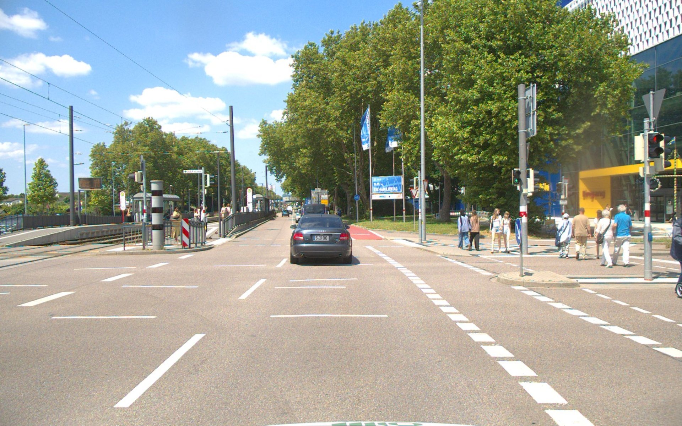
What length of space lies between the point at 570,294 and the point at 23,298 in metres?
9.81

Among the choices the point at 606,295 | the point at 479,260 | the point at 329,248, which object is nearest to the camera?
the point at 606,295

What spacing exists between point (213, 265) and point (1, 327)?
8660 millimetres

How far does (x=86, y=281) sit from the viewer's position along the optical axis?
40.5 feet

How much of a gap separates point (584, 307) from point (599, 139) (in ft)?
110

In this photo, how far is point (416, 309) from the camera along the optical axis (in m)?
9.02

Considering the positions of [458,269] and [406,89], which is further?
[406,89]

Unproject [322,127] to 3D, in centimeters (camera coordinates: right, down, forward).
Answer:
(-232, -755, 5542)

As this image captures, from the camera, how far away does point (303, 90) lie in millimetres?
62610

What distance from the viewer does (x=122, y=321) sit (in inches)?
308

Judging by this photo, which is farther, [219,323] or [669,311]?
[669,311]

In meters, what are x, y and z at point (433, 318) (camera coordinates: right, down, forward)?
(1.24, 1.48, 8.19)

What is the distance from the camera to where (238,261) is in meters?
17.5

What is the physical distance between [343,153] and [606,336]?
61.0m

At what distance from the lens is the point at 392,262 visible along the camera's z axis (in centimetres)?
1661

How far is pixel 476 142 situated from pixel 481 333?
31486 mm

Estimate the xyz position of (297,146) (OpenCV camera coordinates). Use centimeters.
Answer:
(-612, -741, 7089)

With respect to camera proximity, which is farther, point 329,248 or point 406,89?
point 406,89

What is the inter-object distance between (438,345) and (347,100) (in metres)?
51.7

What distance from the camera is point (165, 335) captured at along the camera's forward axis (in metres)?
6.88

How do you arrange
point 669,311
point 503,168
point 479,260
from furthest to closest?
point 503,168 → point 479,260 → point 669,311

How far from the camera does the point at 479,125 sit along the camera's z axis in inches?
1517

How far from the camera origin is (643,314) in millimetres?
8674
